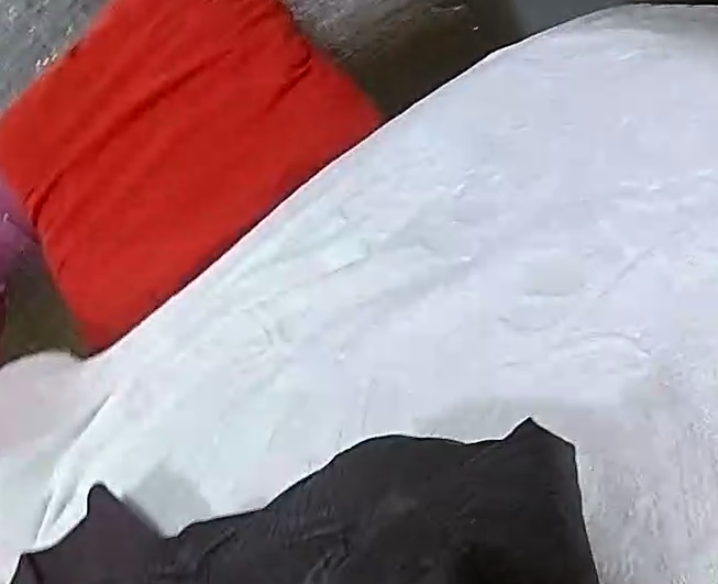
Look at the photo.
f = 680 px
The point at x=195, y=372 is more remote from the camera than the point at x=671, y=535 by 27.8 cm.
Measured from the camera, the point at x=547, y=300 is 29.9 cm away.
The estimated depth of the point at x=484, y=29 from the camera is 86.4 cm.
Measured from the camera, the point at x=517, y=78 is 50.7 cm away.
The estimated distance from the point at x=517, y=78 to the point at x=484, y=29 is 40.8 cm.
